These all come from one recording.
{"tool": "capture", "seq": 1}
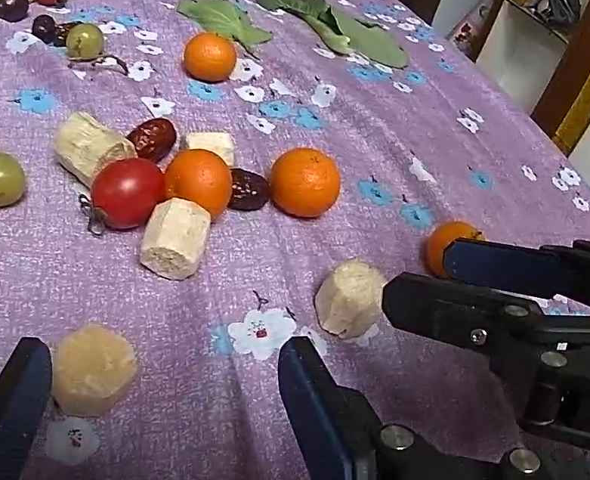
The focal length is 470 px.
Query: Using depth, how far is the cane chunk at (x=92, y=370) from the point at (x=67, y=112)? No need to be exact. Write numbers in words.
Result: Seventeen centimetres.
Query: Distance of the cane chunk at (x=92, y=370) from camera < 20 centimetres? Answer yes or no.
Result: Yes.
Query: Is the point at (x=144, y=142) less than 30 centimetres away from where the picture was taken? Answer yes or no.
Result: Yes.
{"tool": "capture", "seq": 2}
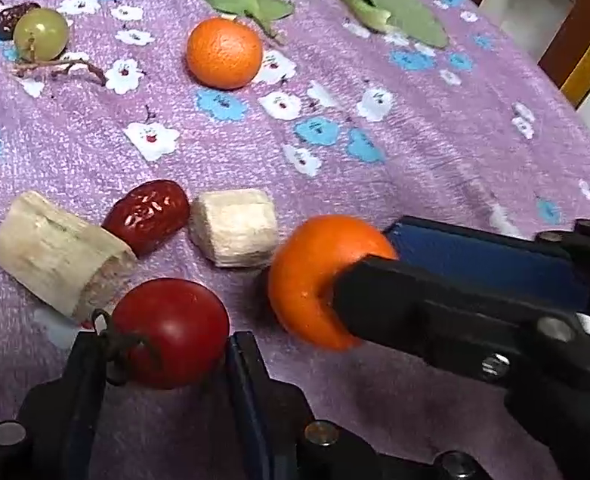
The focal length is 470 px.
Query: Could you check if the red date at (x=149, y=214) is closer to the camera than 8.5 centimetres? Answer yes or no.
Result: No.
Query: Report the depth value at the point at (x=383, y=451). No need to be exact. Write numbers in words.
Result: Fourteen centimetres.
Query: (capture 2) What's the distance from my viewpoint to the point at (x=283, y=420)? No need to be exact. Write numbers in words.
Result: Nine centimetres.
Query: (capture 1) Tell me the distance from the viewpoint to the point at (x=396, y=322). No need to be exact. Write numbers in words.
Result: Fifteen centimetres.
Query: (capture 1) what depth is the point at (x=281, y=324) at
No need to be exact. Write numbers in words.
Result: Nineteen centimetres.
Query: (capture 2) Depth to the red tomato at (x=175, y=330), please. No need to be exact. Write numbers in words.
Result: Ten centimetres.
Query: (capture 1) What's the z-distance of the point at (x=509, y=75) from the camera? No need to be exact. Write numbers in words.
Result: One hundred thirty-eight centimetres.
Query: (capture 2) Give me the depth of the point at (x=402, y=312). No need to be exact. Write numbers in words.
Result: Nine centimetres.
